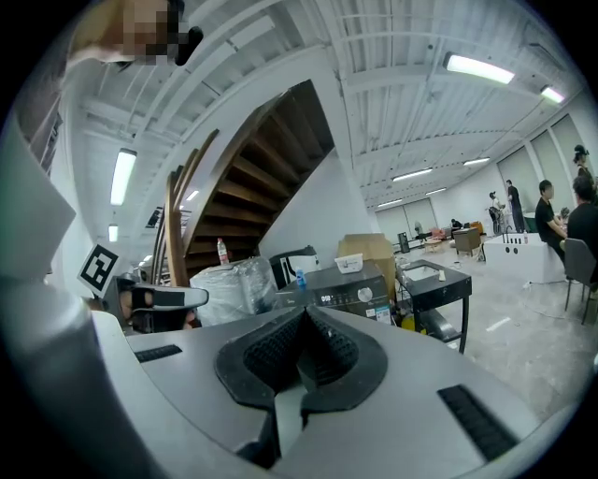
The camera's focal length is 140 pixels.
Q: Checking: how far is point column 274, row 235 from my camera right now (meters)? Just the number.
A: 2.33
Q: i need the depth for point column 350, row 149
Report lengths in meters. Just the number.
A: 1.91
Q: Which lies at a shorter distance from the camera: point column 320, row 235 or point column 210, row 242?
A: point column 210, row 242
Q: How far back from point column 274, row 293 is point column 309, row 201 along the optical axis (meters)? Just the number.
A: 0.98
Q: If I'm looking through this camera, how far away is point column 400, row 149 (meters)? Just the number.
A: 2.19
Q: Could you tell me how far apart point column 309, row 201 and point column 320, row 235 really are (meters)? Just the number.
A: 0.55
